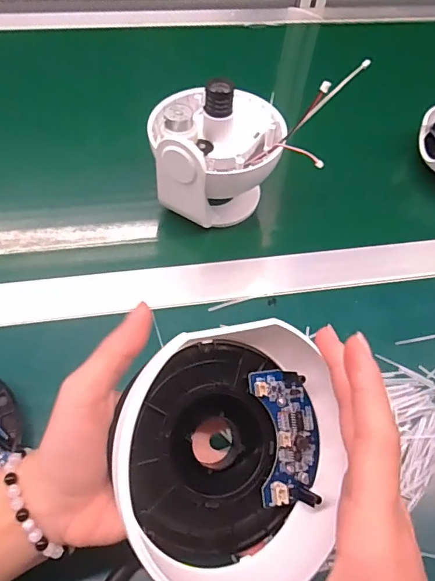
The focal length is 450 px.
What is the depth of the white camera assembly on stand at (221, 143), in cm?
40.0
